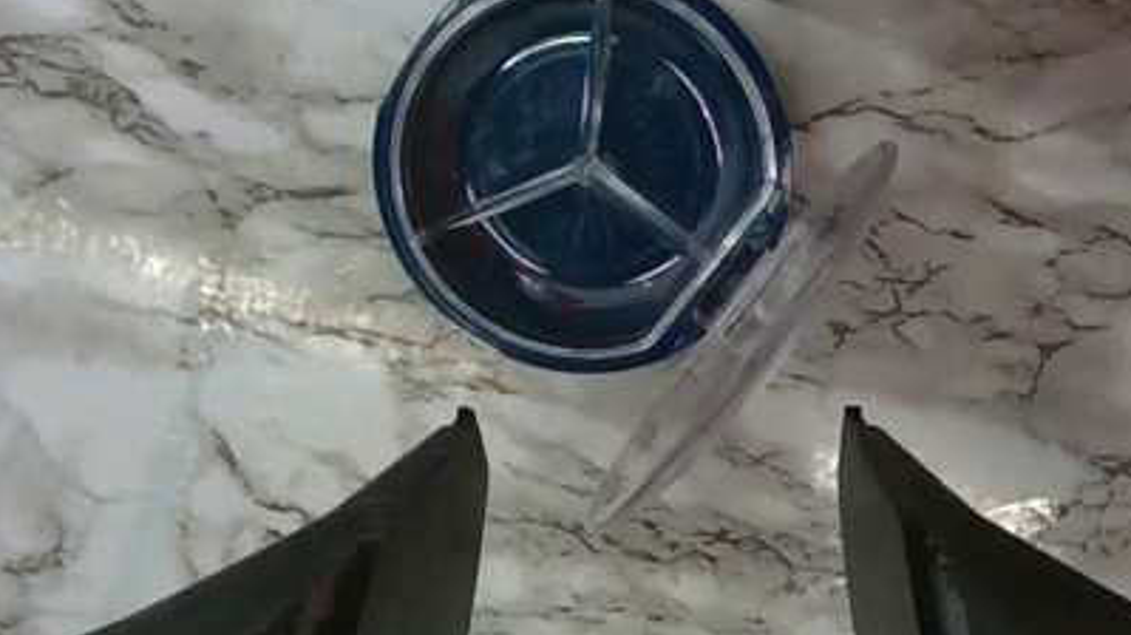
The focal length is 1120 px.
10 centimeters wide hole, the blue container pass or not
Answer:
yes
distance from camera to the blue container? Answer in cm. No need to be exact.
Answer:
21 centimeters
